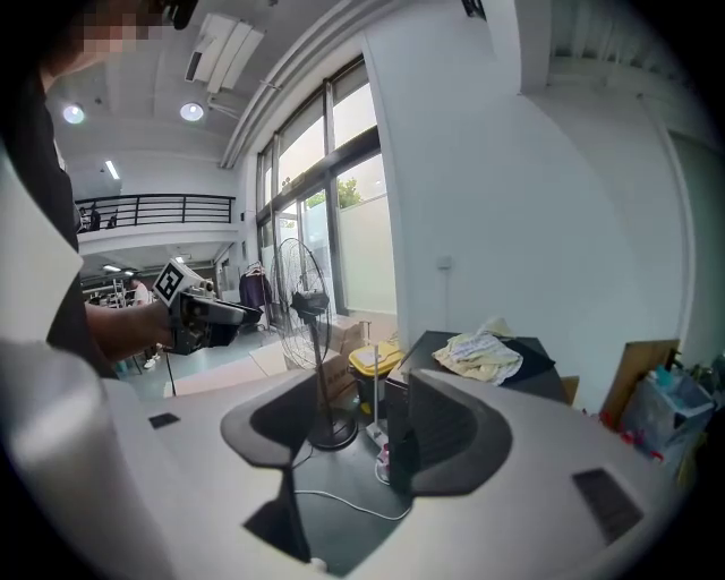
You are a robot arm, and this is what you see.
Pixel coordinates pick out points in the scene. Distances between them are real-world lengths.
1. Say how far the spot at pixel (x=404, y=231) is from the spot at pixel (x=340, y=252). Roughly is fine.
approx. 1.1 m
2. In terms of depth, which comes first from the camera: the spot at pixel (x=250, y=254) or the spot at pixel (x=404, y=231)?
the spot at pixel (x=404, y=231)
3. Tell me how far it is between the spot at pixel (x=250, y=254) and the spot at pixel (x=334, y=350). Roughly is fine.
approx. 3.3 m
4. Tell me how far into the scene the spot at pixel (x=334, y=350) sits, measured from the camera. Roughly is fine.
approx. 1.6 m
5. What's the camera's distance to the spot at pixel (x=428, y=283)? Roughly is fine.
approx. 1.2 m
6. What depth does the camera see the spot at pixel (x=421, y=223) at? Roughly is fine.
approx. 1.1 m
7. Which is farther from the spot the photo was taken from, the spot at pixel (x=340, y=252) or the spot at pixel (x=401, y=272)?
the spot at pixel (x=340, y=252)
